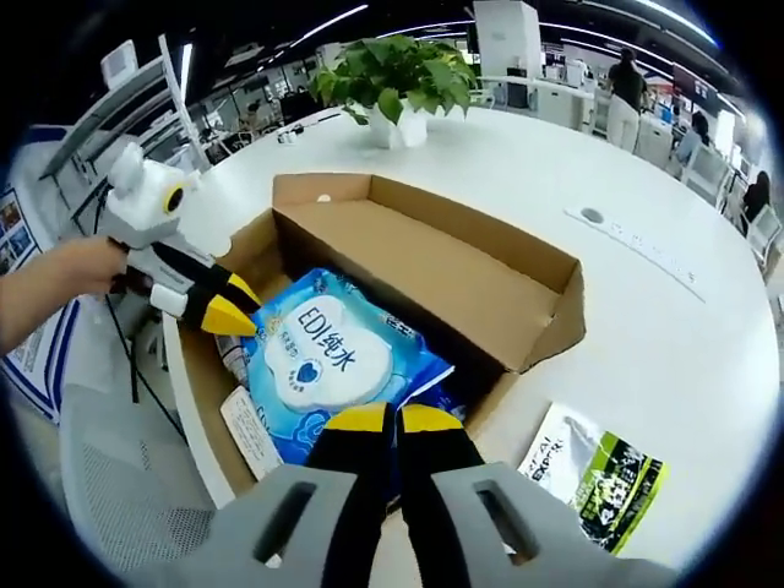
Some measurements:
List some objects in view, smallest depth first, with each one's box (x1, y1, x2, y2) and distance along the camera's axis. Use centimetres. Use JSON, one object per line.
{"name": "white box", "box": [221, 386, 282, 480], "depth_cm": 12.9}
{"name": "brown cardboard box", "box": [180, 174, 586, 494], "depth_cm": 17.6}
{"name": "green potted plant", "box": [310, 36, 475, 148], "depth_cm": 39.8}

